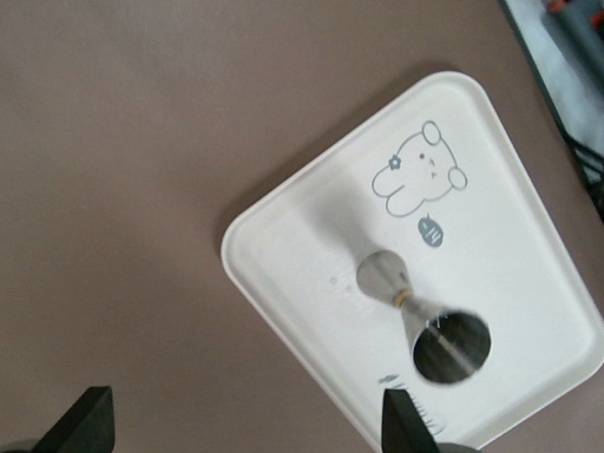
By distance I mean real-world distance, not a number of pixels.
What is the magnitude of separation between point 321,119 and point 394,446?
0.233m

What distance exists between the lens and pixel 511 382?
416 millimetres

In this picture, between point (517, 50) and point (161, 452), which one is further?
point (161, 452)

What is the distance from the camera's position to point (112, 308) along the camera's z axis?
33.2cm

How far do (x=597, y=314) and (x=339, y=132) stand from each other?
0.912 feet

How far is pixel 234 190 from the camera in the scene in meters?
0.323

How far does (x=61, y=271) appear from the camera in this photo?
31.8 centimetres

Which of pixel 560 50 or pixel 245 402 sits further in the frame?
pixel 245 402

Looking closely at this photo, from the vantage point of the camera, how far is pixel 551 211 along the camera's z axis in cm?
37.3

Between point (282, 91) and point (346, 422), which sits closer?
point (282, 91)

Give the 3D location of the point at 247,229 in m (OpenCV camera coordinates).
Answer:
(-0.040, 0.002, 0.331)

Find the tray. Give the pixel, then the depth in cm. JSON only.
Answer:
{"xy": [509, 204], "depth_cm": 36.3}

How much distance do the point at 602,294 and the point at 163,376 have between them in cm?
37.8

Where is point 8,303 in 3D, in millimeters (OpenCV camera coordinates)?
(-213, 56, 317)

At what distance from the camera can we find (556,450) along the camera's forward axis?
451 millimetres

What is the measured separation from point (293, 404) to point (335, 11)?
303 millimetres

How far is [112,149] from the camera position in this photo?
301 millimetres

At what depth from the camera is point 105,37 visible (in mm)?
281
